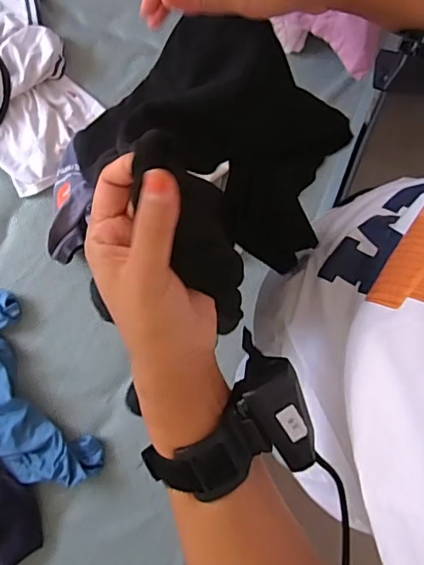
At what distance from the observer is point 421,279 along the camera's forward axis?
257mm

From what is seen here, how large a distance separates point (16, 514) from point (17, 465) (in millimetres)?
78

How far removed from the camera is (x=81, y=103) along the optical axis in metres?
0.967

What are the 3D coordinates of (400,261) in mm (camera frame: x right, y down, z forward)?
(102, -14, 277)

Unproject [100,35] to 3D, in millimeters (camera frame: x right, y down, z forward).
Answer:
(-238, -533, 988)

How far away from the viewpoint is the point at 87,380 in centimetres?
96.0

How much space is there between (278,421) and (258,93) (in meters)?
0.256

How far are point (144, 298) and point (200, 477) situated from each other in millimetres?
114

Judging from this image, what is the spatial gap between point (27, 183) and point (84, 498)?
58.8cm

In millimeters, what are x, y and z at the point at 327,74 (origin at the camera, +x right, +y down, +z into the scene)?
(233, -431, 977)

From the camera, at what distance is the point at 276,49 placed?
0.394 m

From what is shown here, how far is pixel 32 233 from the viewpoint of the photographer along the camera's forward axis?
0.963m

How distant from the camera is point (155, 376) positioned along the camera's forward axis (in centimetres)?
29.1

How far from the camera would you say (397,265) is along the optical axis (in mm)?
279

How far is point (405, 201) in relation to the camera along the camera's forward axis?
389 millimetres

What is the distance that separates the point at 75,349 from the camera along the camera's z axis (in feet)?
3.164
